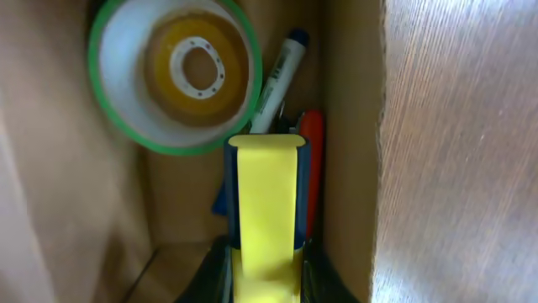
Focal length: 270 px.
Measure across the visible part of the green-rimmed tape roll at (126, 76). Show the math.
True span: about 8.8 cm
Edge pixels: (90, 77), (261, 77)
Span in pixels = 261 - 90 = 171 px
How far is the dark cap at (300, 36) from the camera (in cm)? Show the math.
True span: about 1.3 cm
Edge pixels: (291, 31), (309, 41)
Span in pixels = sqrt((309 - 291)^2 + (41 - 31)^2) = 21 px
Distance from the camera = focal length * true span / span in pixels = 270 * 1.3 / 21 = 16.7 cm
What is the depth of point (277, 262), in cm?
8.2
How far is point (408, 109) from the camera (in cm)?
19.6
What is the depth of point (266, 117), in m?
0.178
